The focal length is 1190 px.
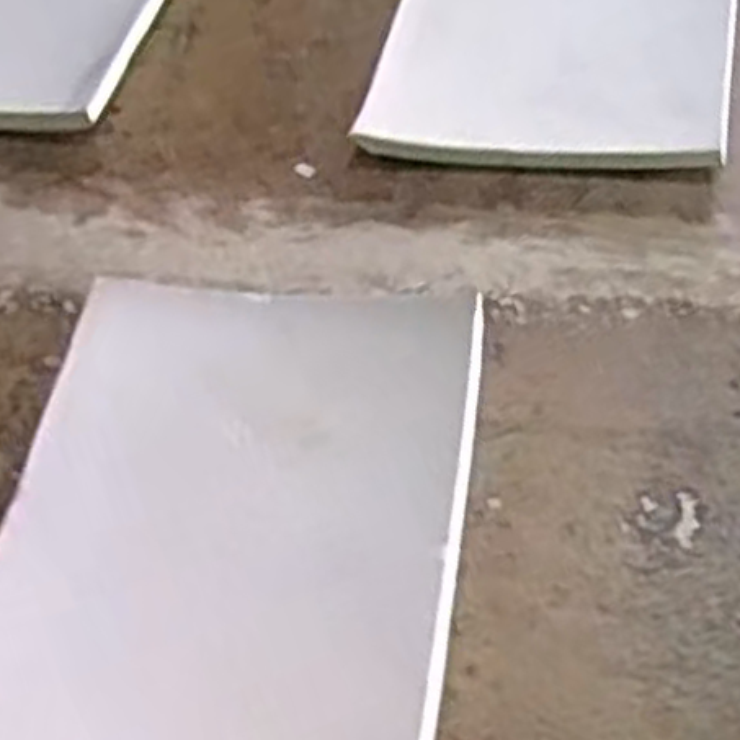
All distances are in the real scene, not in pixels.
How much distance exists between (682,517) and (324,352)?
19.6cm

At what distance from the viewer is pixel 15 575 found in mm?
521

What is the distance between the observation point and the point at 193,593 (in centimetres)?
50.9

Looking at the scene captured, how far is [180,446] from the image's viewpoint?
0.560 meters

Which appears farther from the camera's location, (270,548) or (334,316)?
(334,316)

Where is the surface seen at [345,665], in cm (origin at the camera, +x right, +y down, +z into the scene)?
(-1.0, 12.0, 47.9)

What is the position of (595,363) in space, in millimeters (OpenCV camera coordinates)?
(113, -3, 587)

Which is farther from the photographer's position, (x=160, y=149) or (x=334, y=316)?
(x=160, y=149)

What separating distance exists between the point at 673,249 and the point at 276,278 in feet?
0.704

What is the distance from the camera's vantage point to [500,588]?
1.682ft

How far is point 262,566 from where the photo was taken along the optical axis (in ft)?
1.695

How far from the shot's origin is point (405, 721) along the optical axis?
18.08 inches

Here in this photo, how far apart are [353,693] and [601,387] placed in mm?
202

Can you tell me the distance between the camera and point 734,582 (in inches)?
19.69

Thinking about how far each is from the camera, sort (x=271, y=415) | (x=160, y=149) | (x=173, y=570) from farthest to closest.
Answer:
1. (x=160, y=149)
2. (x=271, y=415)
3. (x=173, y=570)

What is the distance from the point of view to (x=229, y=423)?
0.571 m

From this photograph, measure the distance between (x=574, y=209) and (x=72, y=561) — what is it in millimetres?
328

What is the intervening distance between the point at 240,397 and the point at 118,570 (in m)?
0.108

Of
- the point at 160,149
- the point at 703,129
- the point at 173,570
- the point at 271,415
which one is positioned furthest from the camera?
the point at 160,149

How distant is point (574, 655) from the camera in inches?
19.21

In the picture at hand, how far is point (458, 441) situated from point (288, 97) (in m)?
0.295

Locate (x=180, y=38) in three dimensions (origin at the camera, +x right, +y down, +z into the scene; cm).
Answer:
(-12.2, -21.5, 80.5)

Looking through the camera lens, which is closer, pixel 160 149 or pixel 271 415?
pixel 271 415
